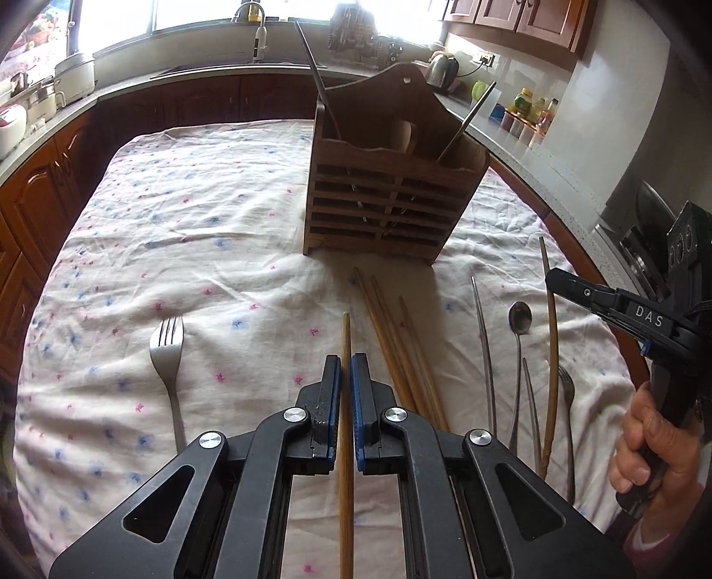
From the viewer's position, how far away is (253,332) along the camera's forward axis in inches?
7.88

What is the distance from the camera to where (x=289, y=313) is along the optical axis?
21.7 centimetres

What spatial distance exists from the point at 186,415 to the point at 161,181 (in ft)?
1.029

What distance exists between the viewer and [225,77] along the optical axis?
0.785 m

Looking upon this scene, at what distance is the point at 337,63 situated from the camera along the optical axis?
109.5cm

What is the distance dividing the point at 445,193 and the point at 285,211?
6.81 inches

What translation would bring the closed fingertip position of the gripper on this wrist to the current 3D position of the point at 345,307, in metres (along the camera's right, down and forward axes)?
(0.003, -0.022, 0.101)

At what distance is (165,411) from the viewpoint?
14.8cm

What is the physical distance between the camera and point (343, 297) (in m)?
0.237

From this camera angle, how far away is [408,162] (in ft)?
0.626

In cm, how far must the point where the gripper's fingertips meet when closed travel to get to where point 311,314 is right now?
9.5

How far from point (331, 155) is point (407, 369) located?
0.172 m

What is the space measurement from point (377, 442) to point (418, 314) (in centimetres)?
18.5

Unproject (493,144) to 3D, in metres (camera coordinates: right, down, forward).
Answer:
(0.411, -0.403, 0.586)

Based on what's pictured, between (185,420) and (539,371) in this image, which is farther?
(539,371)

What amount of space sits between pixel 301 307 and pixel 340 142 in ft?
0.435

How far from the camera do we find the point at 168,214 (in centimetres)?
26.2

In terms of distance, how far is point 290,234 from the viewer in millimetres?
274

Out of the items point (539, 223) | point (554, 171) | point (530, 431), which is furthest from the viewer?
point (554, 171)

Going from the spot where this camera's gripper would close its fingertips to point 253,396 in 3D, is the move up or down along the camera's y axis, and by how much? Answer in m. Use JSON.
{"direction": "down", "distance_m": 0.036}

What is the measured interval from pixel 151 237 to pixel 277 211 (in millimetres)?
145

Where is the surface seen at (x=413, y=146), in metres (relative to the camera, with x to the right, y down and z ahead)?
(0.053, -0.108, 0.179)

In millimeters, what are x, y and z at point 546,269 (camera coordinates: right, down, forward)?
(169, -19, 182)

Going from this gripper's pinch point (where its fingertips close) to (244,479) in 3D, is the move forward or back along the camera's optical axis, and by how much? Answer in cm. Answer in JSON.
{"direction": "back", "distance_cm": 8.2}

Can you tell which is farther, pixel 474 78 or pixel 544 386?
pixel 474 78

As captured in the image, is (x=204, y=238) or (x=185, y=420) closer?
(x=185, y=420)

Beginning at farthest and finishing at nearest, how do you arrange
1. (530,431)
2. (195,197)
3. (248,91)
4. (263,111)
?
(263,111)
(248,91)
(195,197)
(530,431)
